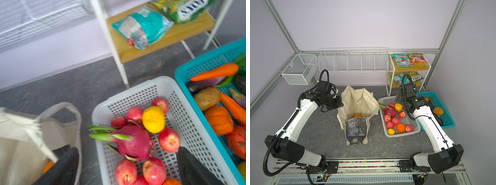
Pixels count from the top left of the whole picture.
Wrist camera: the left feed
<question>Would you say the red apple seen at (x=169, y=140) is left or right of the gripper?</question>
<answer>right</answer>
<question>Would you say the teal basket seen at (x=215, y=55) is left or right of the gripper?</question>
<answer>right</answer>
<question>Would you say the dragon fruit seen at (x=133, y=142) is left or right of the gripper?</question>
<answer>right</answer>
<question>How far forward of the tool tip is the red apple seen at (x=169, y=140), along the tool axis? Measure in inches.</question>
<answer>approx. 6.3 in</answer>
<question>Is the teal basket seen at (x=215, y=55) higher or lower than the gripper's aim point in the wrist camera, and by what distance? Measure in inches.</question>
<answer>0.5 in up</answer>
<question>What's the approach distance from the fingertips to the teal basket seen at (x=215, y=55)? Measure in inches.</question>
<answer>approx. 11.2 in</answer>
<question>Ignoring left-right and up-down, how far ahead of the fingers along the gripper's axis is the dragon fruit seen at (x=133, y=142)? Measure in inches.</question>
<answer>approx. 5.7 in</answer>
